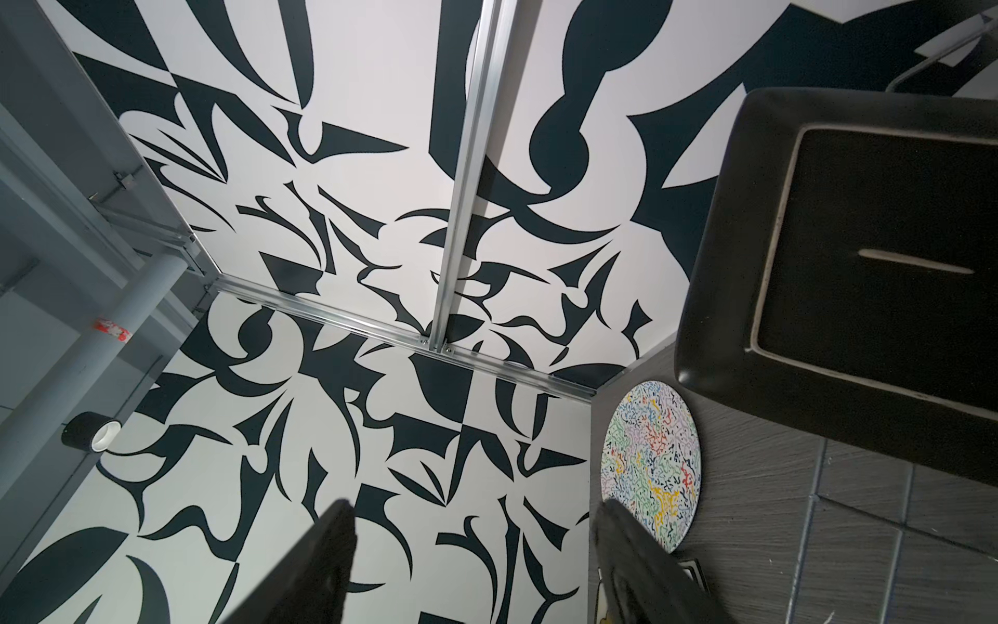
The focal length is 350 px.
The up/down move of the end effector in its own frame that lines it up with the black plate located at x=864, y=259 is 25 mm up.
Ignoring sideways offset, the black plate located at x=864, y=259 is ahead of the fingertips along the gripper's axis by 127 mm.
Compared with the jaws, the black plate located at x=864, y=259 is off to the right.
